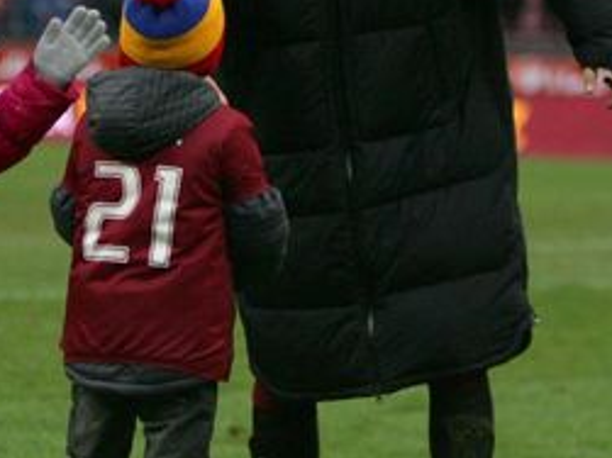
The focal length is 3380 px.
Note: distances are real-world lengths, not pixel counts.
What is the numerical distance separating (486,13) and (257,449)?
1.21 metres

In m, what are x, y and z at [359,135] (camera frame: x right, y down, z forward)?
(0.13, -0.22, 7.99)

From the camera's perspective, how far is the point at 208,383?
294 inches

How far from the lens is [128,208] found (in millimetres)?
7409

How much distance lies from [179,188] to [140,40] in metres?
0.34

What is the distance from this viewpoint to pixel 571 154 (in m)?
31.3

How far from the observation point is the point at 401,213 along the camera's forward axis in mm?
8009

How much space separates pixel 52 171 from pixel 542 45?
738 cm

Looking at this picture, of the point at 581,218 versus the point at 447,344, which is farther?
the point at 581,218

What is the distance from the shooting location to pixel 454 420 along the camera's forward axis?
8095mm

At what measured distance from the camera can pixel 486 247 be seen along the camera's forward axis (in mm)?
8078

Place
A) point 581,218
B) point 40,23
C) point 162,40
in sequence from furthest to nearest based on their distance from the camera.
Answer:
point 40,23
point 581,218
point 162,40

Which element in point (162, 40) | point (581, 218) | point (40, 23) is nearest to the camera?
point (162, 40)

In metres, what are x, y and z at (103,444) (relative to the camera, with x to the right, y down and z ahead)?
(-0.45, 0.48, 7.48)

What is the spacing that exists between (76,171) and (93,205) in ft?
0.32

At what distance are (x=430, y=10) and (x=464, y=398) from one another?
93cm

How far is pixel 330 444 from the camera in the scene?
1213cm

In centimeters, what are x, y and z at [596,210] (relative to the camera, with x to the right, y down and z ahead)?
(203, -13, 2371)

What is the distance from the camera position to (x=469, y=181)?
8080 millimetres

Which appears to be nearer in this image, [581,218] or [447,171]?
[447,171]

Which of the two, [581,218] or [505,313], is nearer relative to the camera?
[505,313]

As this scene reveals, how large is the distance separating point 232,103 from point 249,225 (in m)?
0.76

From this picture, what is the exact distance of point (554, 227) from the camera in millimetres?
22047
